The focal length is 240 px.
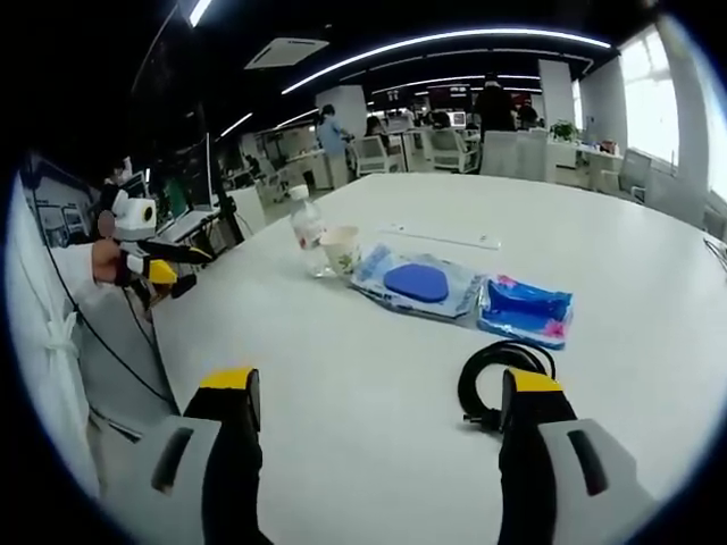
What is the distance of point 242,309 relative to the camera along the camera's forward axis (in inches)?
16.27

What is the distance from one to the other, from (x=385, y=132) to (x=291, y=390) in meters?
3.329

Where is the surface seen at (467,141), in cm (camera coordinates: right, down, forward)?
(113.8, -153.8, 255.9)

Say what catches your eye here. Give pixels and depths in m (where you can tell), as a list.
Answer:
- bright blue packet (526,308): 0.276 m
- coiled black cable (500,380)

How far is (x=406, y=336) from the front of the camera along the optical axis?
0.305m

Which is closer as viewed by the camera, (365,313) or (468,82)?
(365,313)

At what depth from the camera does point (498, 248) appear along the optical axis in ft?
1.431

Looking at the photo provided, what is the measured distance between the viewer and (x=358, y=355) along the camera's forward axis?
0.291m

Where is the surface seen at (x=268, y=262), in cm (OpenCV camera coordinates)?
(-27.0, -0.4, 56.2)

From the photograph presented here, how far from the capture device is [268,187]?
4429 mm

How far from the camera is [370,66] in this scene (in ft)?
13.672

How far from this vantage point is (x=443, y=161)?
261.6cm

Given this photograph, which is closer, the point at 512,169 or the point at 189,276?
the point at 189,276

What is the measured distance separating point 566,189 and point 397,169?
278.1 cm

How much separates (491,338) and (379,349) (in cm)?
14.4

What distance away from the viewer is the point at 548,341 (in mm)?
235

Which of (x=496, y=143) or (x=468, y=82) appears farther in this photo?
(x=468, y=82)

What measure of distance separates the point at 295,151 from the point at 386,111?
291.7 cm
